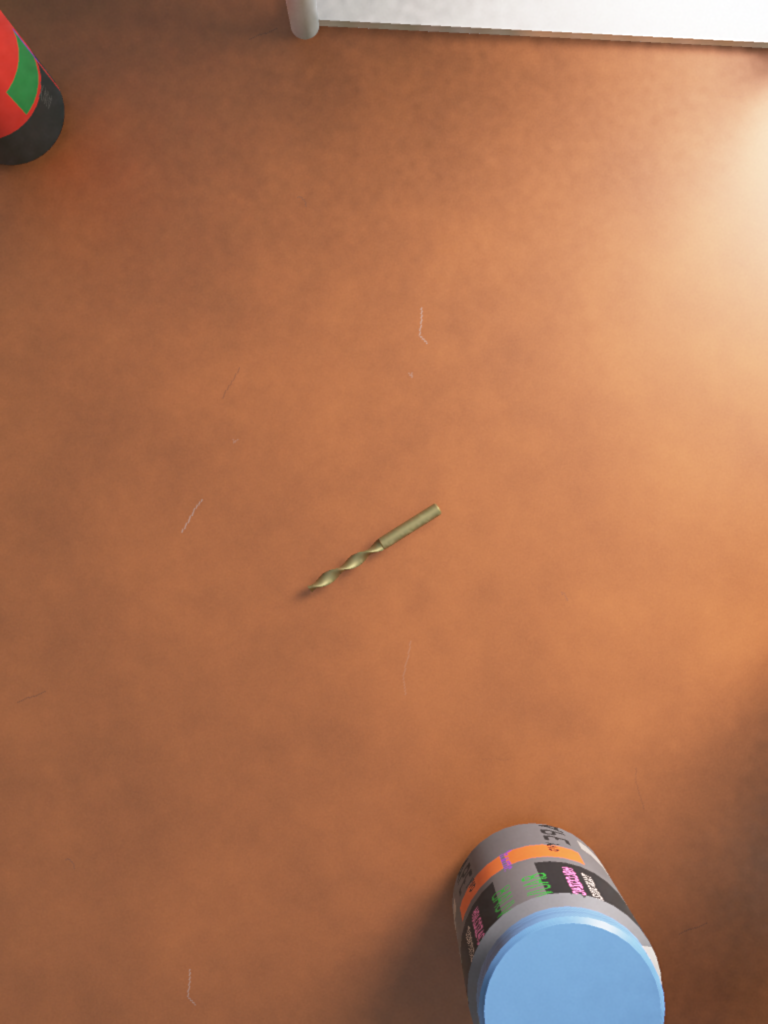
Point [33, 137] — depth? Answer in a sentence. The camera depth at point [33, 137] is 21.8 in.
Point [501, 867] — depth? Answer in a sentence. The camera depth at point [501, 867] is 20.7 in.
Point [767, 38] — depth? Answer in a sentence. The camera depth at point [767, 38] is 22.6 in.
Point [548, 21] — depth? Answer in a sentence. The camera depth at point [548, 21] is 22.6 in.
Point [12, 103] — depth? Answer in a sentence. The camera depth at point [12, 103] is 20.3 in.
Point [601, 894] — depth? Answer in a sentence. The camera depth at point [601, 894] is 19.0 in.
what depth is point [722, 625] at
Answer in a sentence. The estimated depth of point [722, 625] from the camera is 22.9 in.
